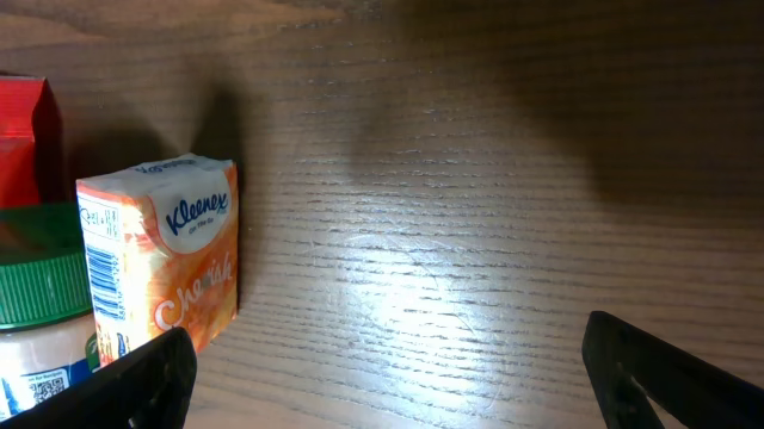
**Question:** If the camera pans steadily, which direction, left or right, makes the green-lidded jar near (x=49, y=341) drop out of view soonest?
**Answer:** right

**Question:** With pixel x growing to the right, is the gripper's x-coordinate smaller or larger than the green-lidded jar near (x=49, y=341)'s in the camera image?
**Answer:** larger

**Question:** Which side of the barcode near (x=102, y=260) do I nudge, right or left, so it ends up closer to the middle of the image?
**Answer:** left

**Question:** Trimming the picture strip by strip from its bottom, does the barcode near (x=102, y=260) survive longer than the green-lidded jar near (x=49, y=341)?
**Answer:** yes

**Question:** With a gradient filter shading the upper part of the frame, which of the green-lidded jar near (x=49, y=341) or the barcode near (x=102, y=260) receives heavier shading?
**Answer:** the barcode

